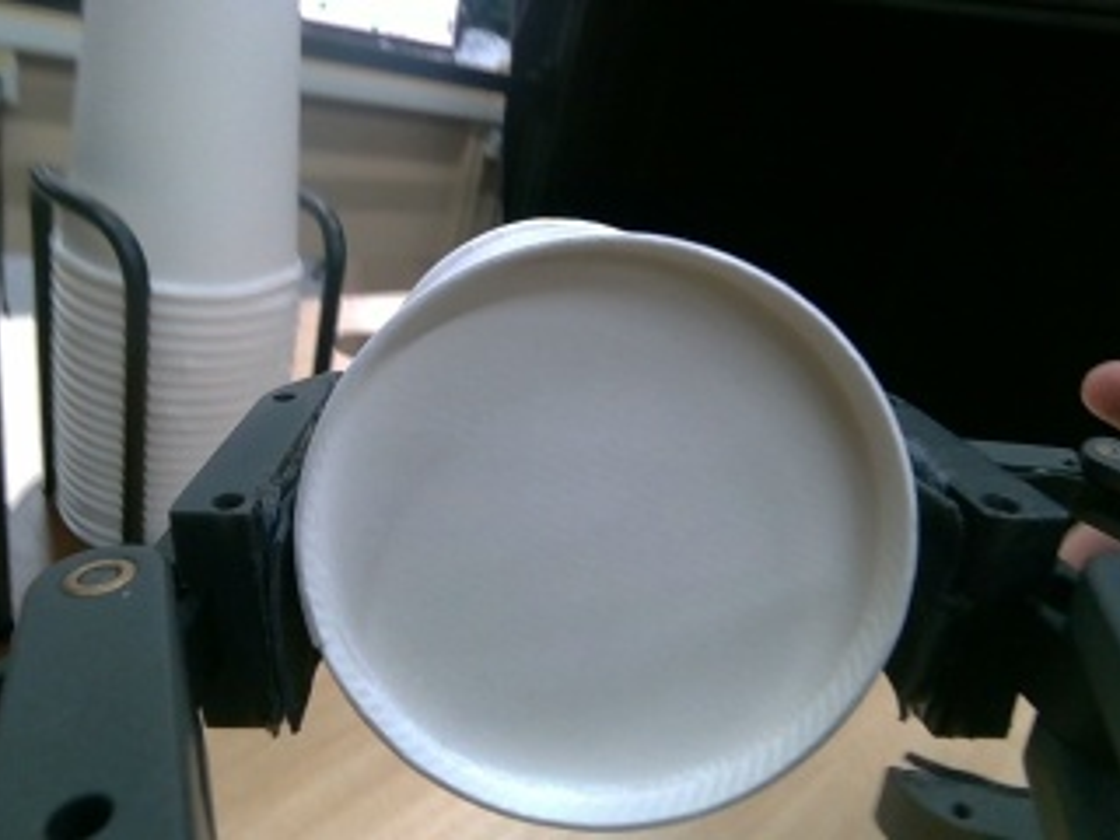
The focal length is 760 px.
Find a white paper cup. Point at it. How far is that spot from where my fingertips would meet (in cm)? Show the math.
Where the fingertips would meet: pixel (564, 433), depth ≈ 11.2 cm
White paper cup: pixel (603, 526), depth ≈ 7.9 cm
Forward = object depth − fingertip depth = 7.9 − 11.2 = -3.3 cm
Right of the fingertips ≈ 0.1 cm
Down from the fingertips ≈ 0.9 cm
Distance = √(forward² + right² + down²) = √((-3.3)² + 0.1² + 0.9²) = 3.4 cm
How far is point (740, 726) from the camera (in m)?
0.079
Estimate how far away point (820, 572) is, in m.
0.079
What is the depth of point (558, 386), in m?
0.078
